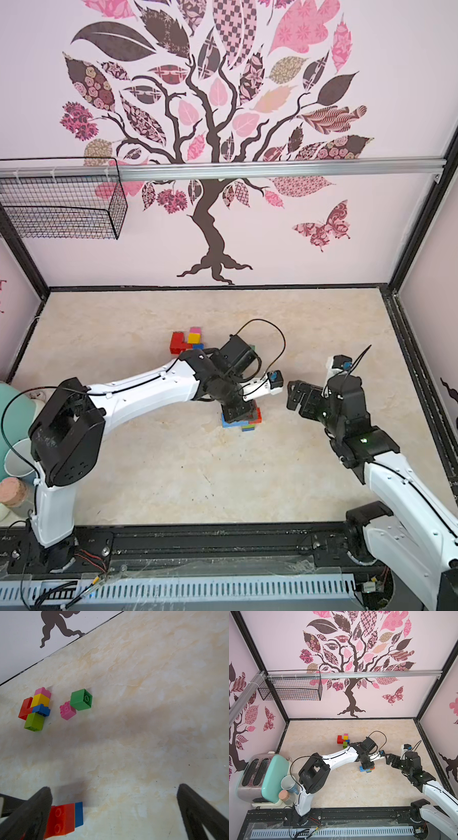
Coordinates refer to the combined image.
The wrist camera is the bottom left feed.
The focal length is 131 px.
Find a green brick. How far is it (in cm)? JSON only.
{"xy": [81, 699], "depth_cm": 29.0}
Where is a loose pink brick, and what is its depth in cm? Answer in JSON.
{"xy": [67, 710], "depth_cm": 31.4}
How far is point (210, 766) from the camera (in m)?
0.172
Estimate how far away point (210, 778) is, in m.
0.168
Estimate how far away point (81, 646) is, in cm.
43.9
